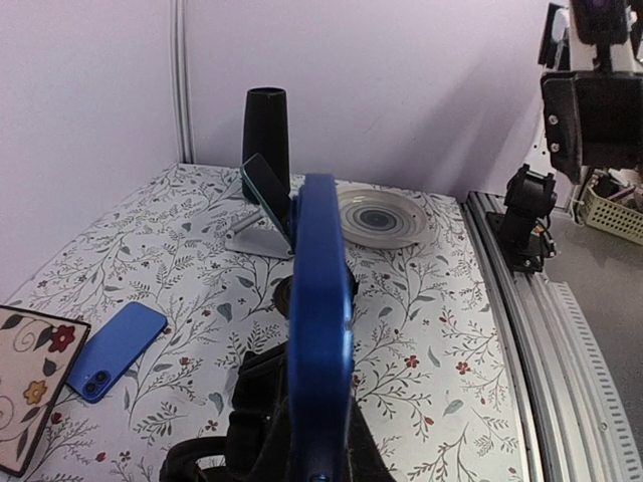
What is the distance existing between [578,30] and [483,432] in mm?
357

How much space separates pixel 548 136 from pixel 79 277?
0.595 metres

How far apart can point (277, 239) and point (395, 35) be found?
1.604ft

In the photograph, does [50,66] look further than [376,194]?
No

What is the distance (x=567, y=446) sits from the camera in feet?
0.825

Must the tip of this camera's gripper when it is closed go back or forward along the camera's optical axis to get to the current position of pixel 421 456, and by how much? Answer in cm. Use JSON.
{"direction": "forward", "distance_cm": 17.2}

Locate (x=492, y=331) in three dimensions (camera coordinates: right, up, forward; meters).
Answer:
(0.231, -0.127, 0.403)

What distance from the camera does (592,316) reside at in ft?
1.370

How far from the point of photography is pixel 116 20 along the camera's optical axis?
1.623 feet

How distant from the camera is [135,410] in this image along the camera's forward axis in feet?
0.930

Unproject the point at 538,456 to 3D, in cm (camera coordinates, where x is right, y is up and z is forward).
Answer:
(22.5, -22.6, 25.1)

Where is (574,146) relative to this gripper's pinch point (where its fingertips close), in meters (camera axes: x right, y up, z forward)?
(0.161, 0.109, 0.076)

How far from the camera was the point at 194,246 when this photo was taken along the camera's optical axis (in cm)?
52.8

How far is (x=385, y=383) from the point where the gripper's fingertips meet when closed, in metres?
0.277

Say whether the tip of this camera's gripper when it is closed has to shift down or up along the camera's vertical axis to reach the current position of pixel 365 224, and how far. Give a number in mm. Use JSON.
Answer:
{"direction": "up", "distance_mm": 73}

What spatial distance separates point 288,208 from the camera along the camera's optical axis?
51.1 cm

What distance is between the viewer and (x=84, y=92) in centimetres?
48.1

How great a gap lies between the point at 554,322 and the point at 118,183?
82.8 cm

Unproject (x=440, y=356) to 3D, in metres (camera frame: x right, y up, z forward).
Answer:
(0.144, -0.142, 0.369)

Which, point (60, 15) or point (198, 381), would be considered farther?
point (60, 15)

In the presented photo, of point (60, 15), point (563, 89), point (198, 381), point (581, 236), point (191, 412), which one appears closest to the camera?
point (563, 89)

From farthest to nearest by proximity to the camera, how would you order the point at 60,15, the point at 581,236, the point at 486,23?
1. the point at 581,236
2. the point at 486,23
3. the point at 60,15

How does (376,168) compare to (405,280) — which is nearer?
(405,280)

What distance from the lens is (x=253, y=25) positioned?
0.665 m

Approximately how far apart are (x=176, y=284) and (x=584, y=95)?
0.497m

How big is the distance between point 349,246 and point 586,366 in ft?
1.335

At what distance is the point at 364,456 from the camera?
63 mm
